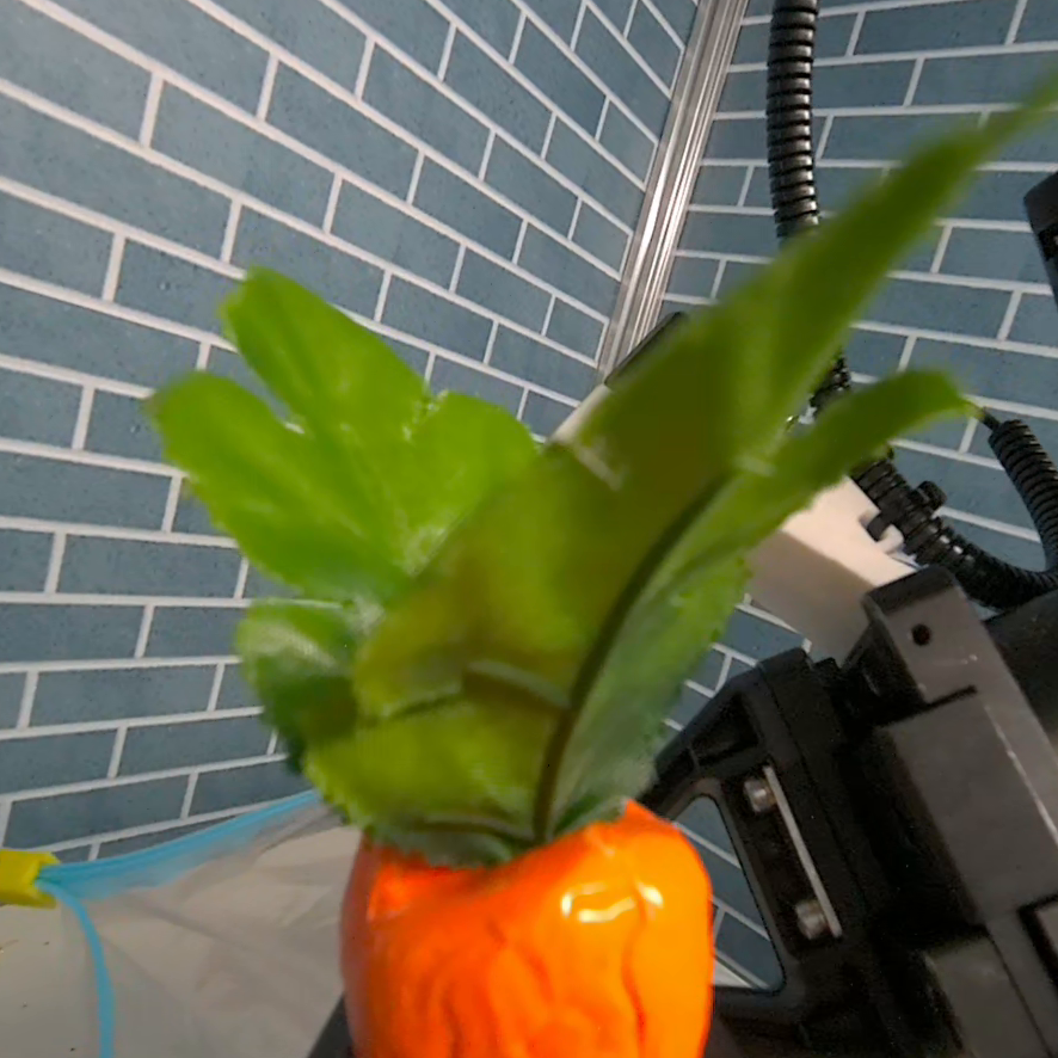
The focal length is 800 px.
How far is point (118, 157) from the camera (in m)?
0.44
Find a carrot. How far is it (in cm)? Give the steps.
Location: (531, 971)
Opposite edges: (348, 1016), (709, 997)
Apparent span = sqrt((709 - 348)**2 + (1016 - 997)**2) = 361 px
Physical span ~ 3.0 cm
Depth = focal length * physical span / apparent span = 800 * 3.0 / 361 = 6.6 cm
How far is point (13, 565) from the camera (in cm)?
46.2
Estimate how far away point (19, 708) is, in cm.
49.0
